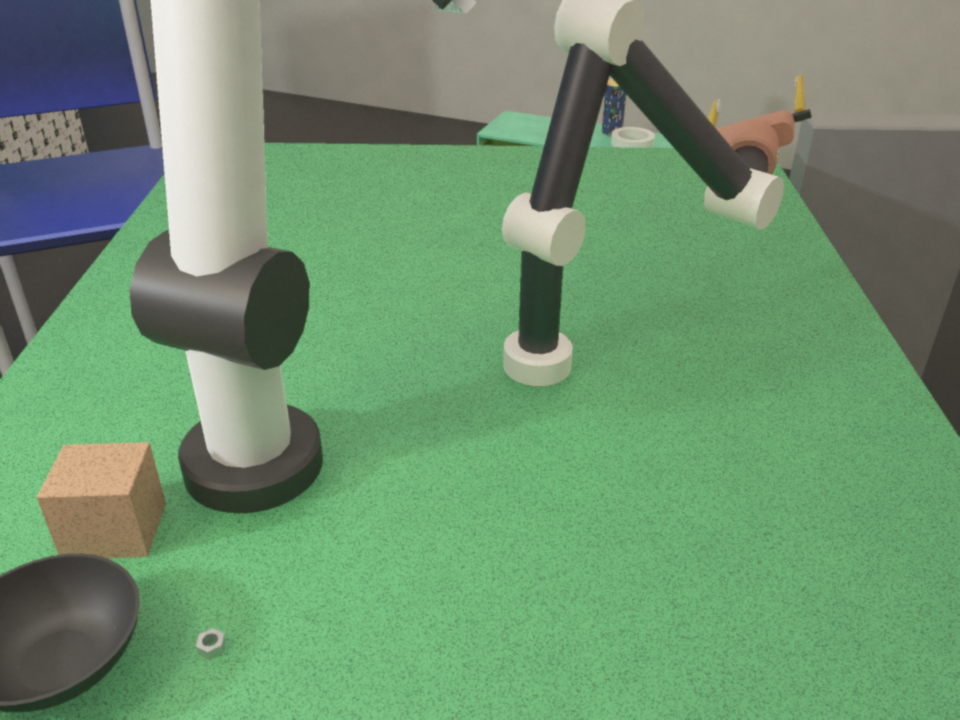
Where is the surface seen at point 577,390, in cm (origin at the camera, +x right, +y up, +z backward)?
(10.6, -3.3, -96.8)

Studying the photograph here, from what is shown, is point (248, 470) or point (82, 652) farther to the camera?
point (248, 470)

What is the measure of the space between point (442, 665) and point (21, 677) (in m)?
0.31

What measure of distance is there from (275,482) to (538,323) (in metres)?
0.32

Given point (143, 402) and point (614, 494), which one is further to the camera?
point (143, 402)

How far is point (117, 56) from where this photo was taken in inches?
75.74

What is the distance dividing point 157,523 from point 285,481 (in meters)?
0.12

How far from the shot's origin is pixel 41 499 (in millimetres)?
723

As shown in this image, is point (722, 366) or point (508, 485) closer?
point (508, 485)

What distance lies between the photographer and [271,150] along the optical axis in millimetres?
1541

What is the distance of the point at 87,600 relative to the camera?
0.71m

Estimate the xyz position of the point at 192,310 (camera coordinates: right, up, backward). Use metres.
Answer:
(-0.229, 0.039, -0.707)

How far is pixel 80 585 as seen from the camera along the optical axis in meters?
0.71

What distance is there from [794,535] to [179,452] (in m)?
0.57

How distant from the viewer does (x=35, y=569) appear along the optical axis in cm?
70.2

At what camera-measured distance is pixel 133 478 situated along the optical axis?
0.74 metres

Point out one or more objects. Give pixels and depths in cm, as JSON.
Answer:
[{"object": "box", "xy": [103, 500], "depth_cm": 72.7}]

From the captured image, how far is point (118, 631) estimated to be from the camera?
68.7 cm
